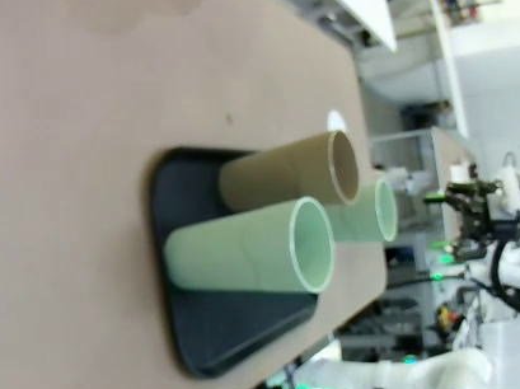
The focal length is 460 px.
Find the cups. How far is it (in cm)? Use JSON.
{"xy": [247, 261], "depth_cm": 41.1}
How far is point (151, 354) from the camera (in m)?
0.447
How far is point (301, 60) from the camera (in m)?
0.823
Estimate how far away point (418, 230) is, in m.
2.315
